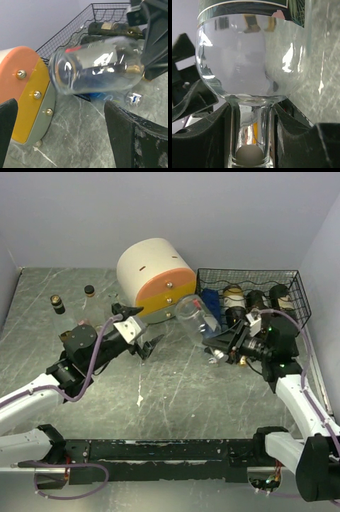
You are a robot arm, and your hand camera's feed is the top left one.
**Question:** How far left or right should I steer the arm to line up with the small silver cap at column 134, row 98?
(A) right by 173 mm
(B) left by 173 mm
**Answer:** (A)

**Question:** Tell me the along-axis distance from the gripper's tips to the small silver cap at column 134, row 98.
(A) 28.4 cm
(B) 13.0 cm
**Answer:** (B)

